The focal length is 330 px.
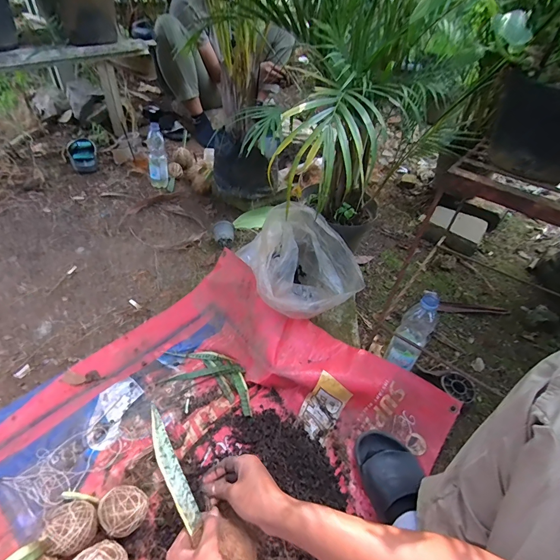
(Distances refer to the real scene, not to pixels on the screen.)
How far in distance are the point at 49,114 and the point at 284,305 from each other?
68.61 inches

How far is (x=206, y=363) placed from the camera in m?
0.765

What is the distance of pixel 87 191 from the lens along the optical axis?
1288 millimetres

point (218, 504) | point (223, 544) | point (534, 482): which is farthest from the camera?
point (218, 504)

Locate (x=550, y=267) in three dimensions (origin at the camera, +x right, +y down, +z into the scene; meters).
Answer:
(0.954, -0.045, 1.156)

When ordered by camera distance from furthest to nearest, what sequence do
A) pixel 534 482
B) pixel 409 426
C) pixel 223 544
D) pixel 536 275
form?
pixel 536 275 → pixel 409 426 → pixel 223 544 → pixel 534 482

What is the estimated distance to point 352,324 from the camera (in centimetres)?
79.6

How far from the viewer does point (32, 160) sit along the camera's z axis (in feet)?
4.544

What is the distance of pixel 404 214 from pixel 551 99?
3.359 ft

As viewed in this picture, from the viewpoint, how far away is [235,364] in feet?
2.469

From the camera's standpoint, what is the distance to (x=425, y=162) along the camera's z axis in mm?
1769

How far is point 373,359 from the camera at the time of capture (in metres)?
0.711

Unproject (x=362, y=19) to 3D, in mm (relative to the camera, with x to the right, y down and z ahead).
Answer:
(150, -475, 603)

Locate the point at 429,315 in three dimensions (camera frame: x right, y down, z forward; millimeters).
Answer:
(314, 75, 685)

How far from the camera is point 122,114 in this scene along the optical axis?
5.015 ft

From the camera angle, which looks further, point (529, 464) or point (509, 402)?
point (509, 402)

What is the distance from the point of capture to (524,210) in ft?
1.494

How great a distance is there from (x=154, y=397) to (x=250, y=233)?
24.98 inches

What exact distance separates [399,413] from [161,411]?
49.7 centimetres

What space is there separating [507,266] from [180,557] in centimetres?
132.6

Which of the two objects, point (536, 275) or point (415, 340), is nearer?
point (415, 340)

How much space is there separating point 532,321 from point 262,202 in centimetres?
94.8

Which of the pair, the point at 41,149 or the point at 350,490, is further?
the point at 41,149
